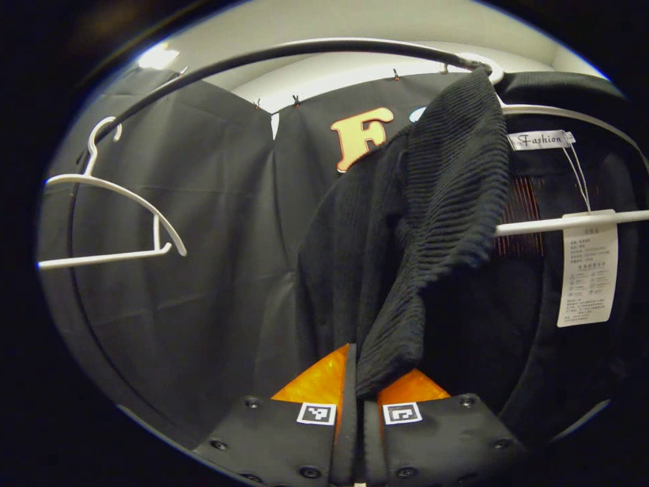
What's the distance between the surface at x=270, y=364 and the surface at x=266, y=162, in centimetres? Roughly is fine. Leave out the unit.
109

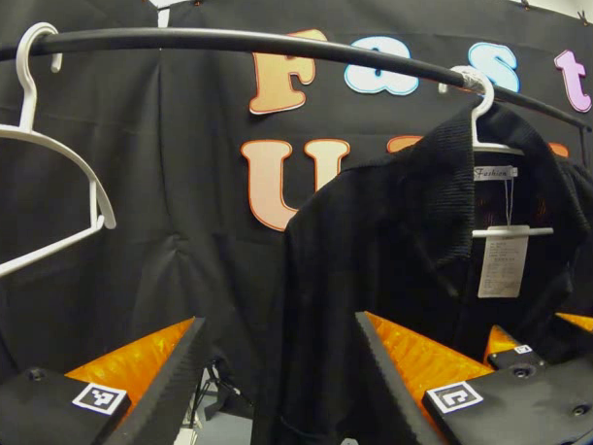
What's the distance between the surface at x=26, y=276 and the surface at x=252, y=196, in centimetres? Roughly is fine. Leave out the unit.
73

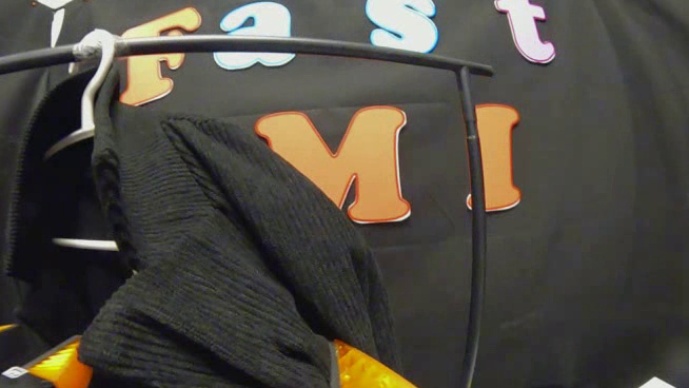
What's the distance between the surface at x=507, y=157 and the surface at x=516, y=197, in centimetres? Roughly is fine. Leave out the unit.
13

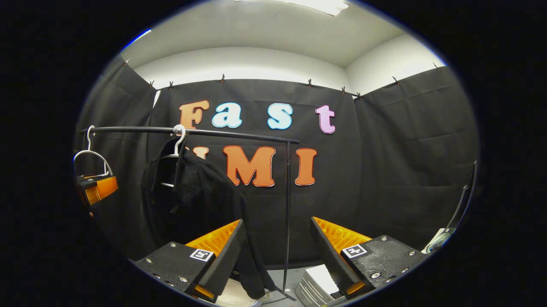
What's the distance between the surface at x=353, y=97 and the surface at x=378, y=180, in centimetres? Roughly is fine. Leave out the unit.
101

